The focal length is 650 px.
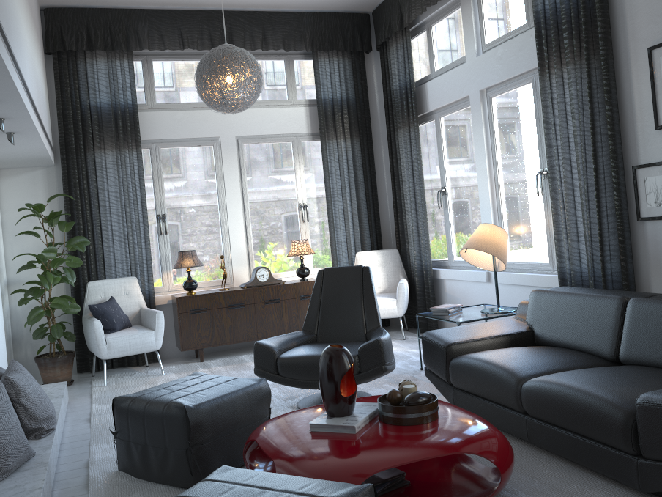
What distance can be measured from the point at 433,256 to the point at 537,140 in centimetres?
191

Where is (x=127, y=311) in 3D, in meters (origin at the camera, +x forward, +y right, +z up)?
(5.75, -1.81, -0.56)

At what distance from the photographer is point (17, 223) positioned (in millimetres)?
5712

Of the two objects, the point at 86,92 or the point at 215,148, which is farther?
the point at 215,148

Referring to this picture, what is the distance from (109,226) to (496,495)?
177 inches

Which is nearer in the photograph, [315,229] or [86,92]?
[86,92]

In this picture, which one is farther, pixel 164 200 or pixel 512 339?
pixel 164 200

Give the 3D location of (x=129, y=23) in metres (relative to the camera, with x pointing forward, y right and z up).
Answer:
(5.88, -1.86, 2.08)

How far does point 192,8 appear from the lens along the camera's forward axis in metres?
6.11

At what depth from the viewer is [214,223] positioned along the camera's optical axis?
6337 mm

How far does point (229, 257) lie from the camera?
6370mm

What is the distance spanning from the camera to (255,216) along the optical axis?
6480mm

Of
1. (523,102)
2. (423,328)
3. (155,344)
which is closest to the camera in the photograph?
(523,102)

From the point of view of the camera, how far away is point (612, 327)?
3199mm

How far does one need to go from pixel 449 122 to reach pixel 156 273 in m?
3.07

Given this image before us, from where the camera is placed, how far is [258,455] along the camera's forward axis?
9.56ft

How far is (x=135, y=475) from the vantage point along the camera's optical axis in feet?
10.0

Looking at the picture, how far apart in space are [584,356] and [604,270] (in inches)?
37.6

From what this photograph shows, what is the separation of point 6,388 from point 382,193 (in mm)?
4462

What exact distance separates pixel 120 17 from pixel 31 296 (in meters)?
2.66

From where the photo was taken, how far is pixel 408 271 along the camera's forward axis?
6554mm

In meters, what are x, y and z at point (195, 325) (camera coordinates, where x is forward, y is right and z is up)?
(5.77, -1.20, -0.69)

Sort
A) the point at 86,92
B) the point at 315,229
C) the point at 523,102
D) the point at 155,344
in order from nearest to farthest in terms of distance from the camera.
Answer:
the point at 523,102 → the point at 155,344 → the point at 86,92 → the point at 315,229
